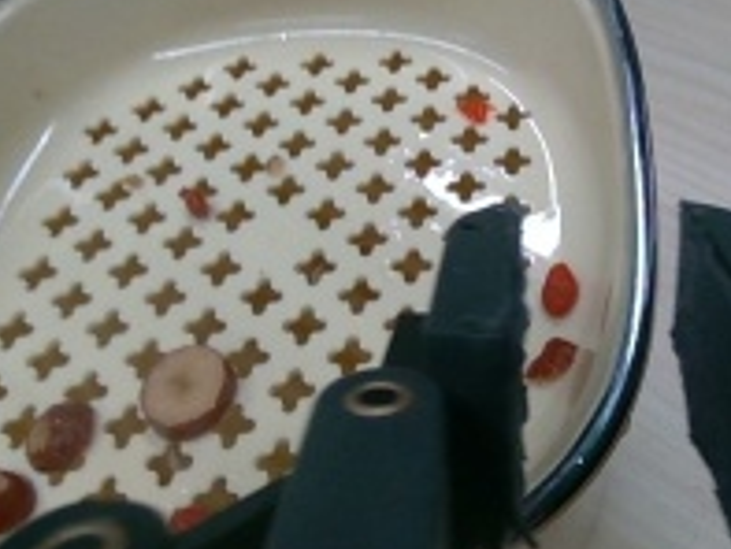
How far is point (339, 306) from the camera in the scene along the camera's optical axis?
0.474ft

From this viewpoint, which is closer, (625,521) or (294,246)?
(294,246)

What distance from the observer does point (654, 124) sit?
29.2 cm

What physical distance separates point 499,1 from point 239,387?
9.6 cm

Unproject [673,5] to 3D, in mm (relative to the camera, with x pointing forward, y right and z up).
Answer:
(326, 133, 117)

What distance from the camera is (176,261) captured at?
0.165m

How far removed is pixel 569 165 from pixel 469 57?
0.041 meters

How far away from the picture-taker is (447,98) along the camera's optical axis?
17.5 cm

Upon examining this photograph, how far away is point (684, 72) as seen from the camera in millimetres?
303

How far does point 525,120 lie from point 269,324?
0.221ft

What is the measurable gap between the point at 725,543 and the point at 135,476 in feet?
0.523

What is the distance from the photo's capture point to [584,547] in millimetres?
217

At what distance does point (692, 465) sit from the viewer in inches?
8.77

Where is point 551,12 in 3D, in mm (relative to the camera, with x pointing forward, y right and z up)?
(159, 38, 54)

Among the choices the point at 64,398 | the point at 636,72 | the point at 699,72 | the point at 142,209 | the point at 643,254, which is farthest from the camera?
the point at 699,72

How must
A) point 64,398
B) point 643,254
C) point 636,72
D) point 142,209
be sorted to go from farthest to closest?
point 142,209 > point 64,398 > point 636,72 > point 643,254

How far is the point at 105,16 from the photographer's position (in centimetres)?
19.2

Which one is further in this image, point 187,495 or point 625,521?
point 625,521

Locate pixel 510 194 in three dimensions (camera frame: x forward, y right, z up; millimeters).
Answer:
(157, 29, 16)

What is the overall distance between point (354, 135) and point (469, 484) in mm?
109

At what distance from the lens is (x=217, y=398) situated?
5.11 inches

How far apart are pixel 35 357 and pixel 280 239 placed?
0.046 m
